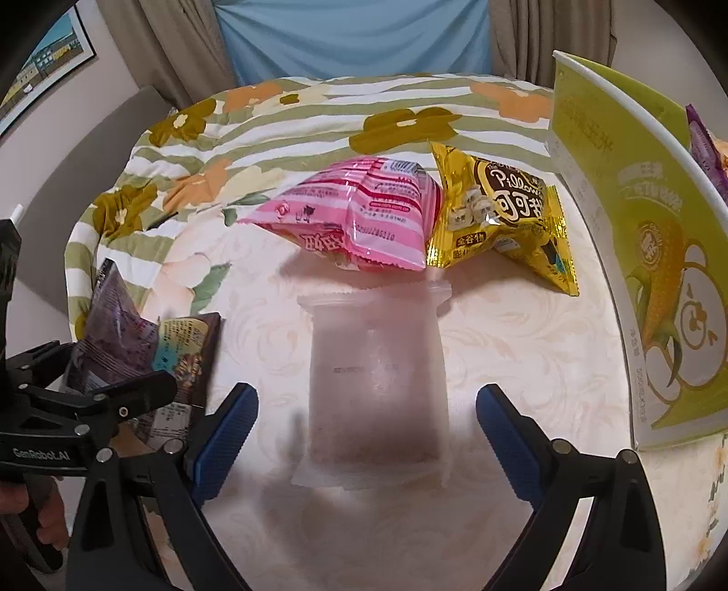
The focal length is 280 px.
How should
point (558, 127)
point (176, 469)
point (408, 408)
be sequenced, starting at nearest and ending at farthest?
point (176, 469), point (408, 408), point (558, 127)

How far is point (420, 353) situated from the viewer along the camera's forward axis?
115 millimetres

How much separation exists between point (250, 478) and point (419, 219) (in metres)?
0.16

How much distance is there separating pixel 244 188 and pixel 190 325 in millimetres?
502

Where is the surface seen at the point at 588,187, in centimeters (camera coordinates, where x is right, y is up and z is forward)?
(15.9, 8.7, 13.5)

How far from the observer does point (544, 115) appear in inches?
17.97

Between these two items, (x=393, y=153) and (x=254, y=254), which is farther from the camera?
(x=393, y=153)

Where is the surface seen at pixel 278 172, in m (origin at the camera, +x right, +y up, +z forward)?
(-0.180, 0.289, 0.520)

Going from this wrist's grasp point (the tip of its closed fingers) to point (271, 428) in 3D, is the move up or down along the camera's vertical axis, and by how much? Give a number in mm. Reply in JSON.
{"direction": "down", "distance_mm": 26}

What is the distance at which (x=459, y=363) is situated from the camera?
12.8 centimetres

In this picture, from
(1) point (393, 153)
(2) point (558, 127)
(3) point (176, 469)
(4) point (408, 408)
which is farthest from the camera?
(1) point (393, 153)

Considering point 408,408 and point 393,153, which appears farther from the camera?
point 393,153

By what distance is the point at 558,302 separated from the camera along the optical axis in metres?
0.13

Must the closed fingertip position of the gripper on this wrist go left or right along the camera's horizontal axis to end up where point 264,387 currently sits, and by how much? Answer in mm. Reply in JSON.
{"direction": "left", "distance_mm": 56}

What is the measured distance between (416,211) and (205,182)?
28.38 inches

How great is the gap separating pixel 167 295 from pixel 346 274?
0.16m

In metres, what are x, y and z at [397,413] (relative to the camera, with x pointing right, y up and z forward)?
(0.013, -0.040, 0.105)

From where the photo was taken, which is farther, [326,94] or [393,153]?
[326,94]

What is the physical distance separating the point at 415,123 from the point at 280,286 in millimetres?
522

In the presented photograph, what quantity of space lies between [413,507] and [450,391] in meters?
0.06

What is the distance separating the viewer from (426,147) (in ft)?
1.44

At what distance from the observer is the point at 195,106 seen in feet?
2.19

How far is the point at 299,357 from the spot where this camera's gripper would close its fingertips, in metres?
0.04

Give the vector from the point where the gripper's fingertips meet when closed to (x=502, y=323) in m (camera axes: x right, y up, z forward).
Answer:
(0.070, 0.030, 0.002)

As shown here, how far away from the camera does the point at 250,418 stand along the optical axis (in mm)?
97

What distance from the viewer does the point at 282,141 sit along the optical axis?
1.881ft

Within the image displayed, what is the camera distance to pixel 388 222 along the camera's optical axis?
11.6 cm
